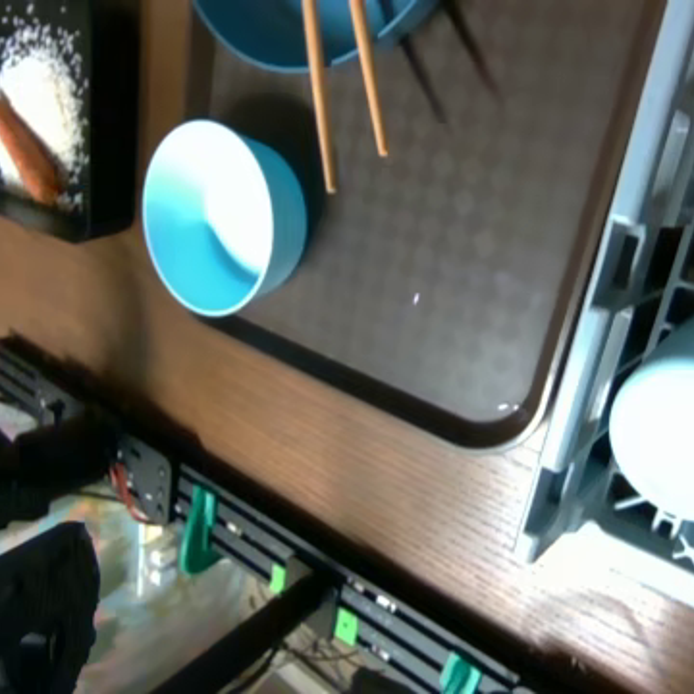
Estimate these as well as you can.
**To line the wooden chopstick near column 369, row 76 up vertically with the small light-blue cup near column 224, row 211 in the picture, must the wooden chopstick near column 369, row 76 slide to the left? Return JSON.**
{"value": "yes"}

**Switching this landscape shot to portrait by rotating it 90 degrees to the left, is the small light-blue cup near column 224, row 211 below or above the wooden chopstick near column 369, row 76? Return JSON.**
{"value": "below"}

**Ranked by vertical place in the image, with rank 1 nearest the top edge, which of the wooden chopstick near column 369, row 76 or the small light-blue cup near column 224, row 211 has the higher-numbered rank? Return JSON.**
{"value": "the small light-blue cup"}

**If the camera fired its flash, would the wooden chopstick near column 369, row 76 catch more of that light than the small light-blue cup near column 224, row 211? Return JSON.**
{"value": "yes"}

